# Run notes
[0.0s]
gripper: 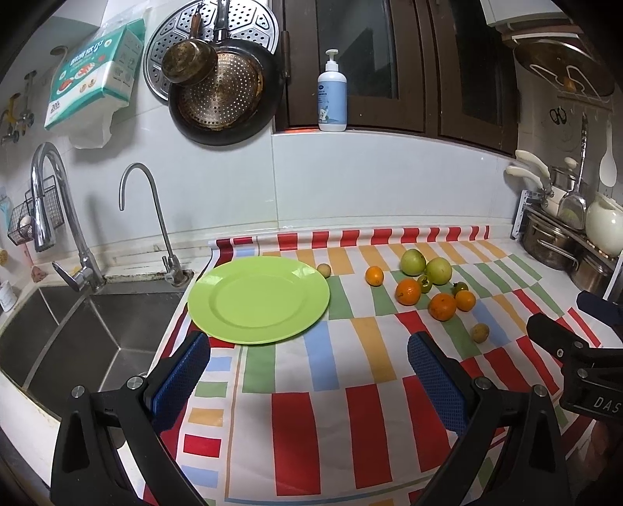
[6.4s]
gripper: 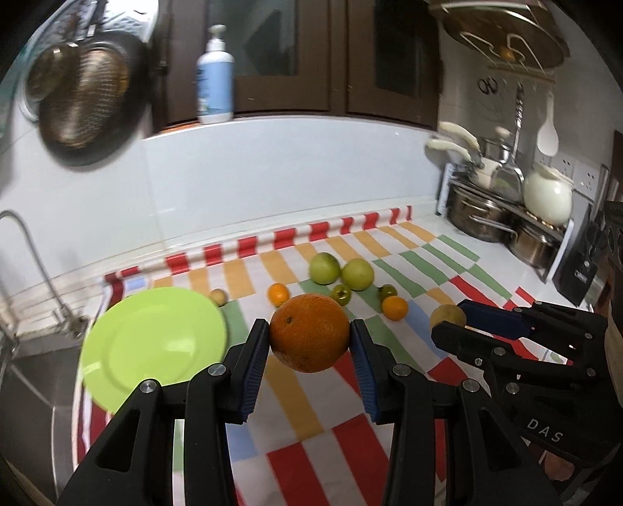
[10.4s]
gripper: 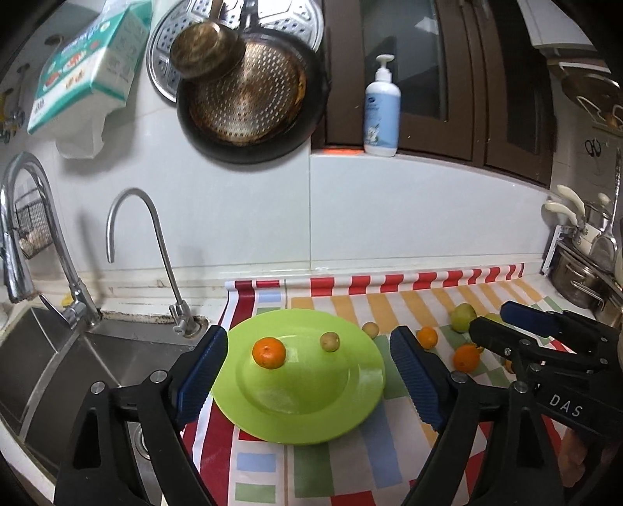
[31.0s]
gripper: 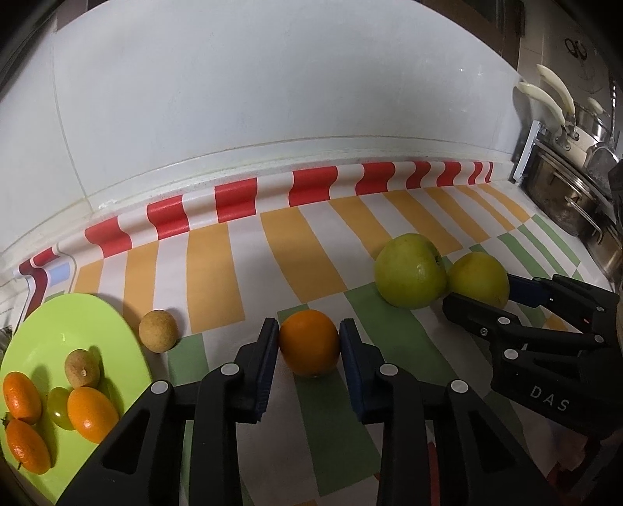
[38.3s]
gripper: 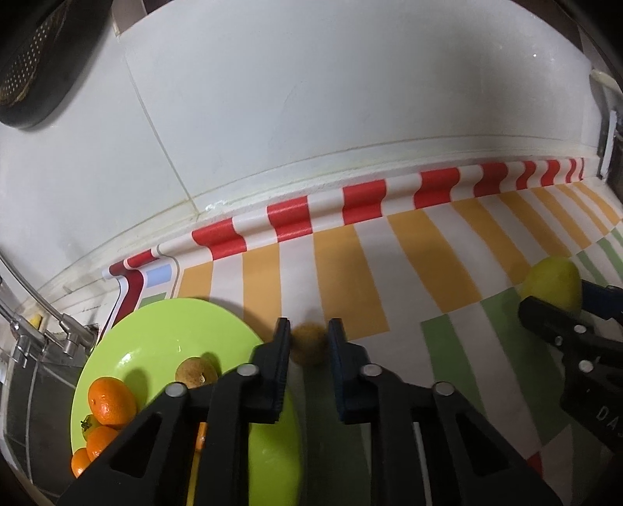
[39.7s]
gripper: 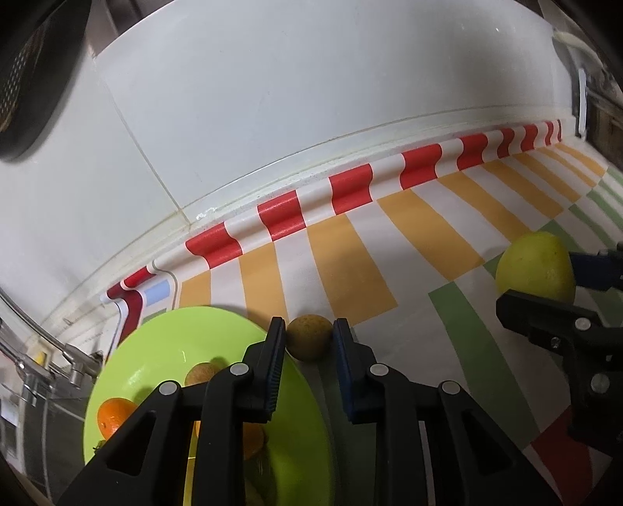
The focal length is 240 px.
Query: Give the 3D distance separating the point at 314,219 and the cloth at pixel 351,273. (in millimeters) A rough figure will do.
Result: Around 73 millimetres
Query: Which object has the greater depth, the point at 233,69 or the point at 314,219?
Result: The point at 314,219
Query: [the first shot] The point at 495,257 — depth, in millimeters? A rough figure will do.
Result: Around 463 millimetres
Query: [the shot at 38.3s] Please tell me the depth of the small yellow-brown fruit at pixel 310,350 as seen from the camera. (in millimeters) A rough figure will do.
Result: Around 119 millimetres
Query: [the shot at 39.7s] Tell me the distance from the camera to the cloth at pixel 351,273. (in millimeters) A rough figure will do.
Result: Around 168 millimetres
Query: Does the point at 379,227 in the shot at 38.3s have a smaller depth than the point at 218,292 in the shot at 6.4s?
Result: Yep
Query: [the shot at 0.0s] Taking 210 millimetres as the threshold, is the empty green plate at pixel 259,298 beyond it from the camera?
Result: Yep
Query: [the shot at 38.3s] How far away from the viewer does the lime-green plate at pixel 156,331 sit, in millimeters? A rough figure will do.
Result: Around 165 millimetres
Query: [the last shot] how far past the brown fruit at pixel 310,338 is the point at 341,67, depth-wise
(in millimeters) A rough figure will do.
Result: Around 26 millimetres
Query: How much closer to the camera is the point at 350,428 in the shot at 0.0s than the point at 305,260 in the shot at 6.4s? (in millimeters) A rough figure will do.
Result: 242 millimetres
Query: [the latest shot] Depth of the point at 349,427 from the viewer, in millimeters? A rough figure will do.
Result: Around 99 millimetres
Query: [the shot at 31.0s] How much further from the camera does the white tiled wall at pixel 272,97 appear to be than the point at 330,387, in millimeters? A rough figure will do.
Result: Around 51 millimetres
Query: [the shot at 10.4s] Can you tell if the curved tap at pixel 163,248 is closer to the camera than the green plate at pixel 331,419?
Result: Nope
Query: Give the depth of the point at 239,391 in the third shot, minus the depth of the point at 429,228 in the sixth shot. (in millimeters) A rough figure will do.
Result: 74 millimetres
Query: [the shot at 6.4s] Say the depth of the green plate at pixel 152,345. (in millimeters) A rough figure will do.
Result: Around 256 millimetres
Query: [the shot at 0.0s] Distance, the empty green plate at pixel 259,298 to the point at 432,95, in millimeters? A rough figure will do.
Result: Around 627 millimetres
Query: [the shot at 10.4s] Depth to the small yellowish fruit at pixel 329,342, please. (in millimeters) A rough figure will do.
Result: Around 310 millimetres
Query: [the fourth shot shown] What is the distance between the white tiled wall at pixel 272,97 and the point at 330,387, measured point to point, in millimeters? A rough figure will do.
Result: Around 226 millimetres
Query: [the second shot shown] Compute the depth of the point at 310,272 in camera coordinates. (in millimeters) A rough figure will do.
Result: Around 372 millimetres
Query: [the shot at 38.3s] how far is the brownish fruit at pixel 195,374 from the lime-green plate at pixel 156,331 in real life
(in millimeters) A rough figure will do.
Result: Around 76 millimetres
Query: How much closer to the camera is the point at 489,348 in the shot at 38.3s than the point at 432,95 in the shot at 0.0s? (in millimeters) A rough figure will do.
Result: 324 millimetres
